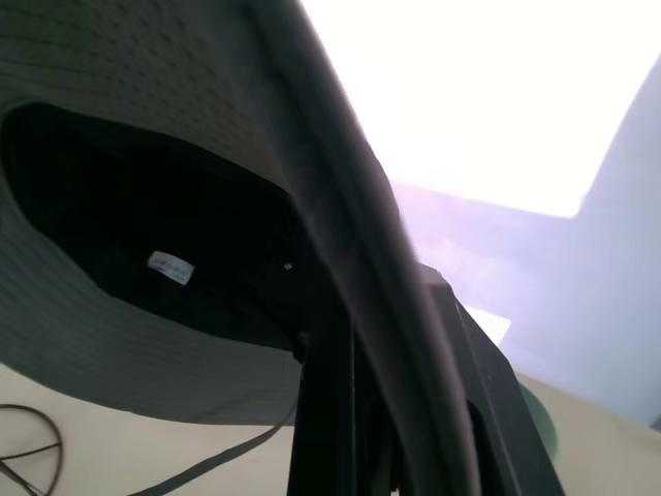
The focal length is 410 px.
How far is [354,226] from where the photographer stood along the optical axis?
0.214 feet

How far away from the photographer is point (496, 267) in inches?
27.14

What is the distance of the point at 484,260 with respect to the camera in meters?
0.69

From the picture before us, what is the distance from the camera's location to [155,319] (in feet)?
0.68

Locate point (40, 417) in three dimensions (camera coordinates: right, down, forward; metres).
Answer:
(-0.292, 0.175, 0.414)

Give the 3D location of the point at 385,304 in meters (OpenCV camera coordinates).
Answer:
(0.010, 0.009, 0.065)

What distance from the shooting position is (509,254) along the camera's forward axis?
67.0cm

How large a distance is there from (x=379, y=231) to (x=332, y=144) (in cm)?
1.7

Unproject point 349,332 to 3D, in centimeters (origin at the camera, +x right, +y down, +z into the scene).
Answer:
(0.4, 1.5, 7.2)

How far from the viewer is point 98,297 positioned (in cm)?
20.9

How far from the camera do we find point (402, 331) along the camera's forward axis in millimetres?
63

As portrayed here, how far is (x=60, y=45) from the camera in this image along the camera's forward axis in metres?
0.14

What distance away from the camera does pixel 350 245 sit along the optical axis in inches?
2.56
